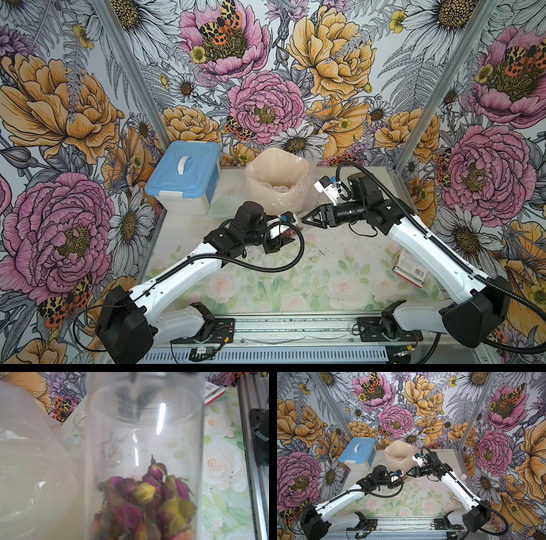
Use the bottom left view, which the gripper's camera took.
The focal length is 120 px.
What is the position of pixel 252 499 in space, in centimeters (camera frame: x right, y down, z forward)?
(27.4, 9.4, 25.0)

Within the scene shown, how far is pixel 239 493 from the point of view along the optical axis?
26.2 centimetres

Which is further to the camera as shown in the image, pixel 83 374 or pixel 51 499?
pixel 83 374

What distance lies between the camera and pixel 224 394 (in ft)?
1.449

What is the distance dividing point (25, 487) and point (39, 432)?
0.190 ft

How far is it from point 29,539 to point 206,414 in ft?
1.698

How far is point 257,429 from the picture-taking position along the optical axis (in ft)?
1.045

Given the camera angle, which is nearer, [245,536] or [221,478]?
[245,536]

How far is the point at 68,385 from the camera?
607 millimetres

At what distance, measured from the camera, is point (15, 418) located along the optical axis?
0.422ft

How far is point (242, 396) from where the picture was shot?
417 millimetres

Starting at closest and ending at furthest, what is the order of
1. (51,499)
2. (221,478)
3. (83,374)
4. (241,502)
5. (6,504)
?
(6,504)
(51,499)
(241,502)
(221,478)
(83,374)

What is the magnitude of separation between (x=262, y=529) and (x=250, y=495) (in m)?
0.066

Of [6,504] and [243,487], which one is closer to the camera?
[6,504]

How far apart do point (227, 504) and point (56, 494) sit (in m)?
0.335

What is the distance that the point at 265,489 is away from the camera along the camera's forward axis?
0.833 ft

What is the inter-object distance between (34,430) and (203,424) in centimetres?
42.8

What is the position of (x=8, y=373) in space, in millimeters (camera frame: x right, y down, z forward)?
(-415, -255, 418)

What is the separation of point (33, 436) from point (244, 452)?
456mm

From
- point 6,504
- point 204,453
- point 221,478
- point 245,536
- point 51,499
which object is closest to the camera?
point 6,504

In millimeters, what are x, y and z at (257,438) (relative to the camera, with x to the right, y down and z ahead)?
(351, -48, 312)

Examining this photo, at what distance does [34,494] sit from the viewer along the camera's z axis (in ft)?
0.395

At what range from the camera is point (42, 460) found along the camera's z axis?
0.127 meters
